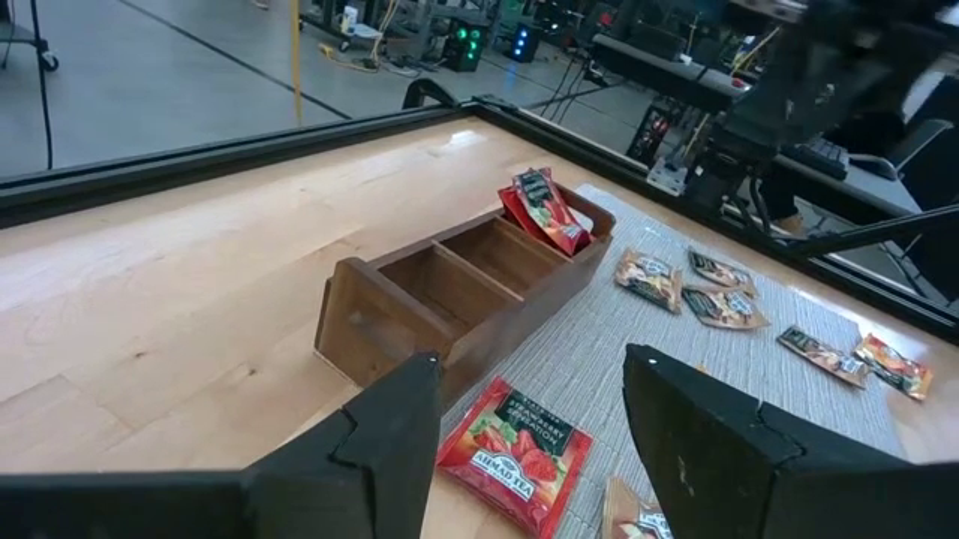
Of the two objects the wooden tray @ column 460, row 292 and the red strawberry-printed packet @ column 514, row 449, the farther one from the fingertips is the wooden tray.
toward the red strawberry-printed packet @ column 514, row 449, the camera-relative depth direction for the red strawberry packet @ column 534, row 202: closer
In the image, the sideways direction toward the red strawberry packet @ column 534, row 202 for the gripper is right.
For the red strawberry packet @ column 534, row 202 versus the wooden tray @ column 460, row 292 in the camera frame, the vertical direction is up.
